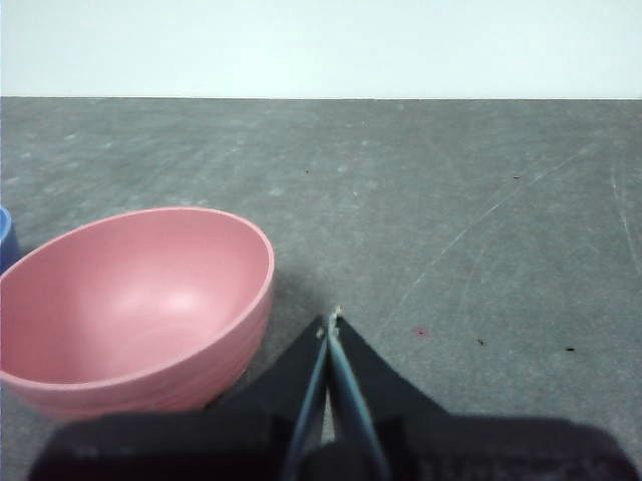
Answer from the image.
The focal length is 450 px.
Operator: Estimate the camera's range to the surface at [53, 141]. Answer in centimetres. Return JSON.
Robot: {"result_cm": 62.9}
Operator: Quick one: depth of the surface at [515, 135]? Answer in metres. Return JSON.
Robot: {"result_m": 0.579}
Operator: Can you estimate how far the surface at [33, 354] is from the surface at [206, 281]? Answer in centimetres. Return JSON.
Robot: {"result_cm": 10.5}
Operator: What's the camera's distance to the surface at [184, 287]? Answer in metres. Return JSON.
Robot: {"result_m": 0.313}
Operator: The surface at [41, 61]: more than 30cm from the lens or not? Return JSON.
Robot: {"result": true}
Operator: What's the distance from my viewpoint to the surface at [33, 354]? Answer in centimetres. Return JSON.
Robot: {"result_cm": 24.2}
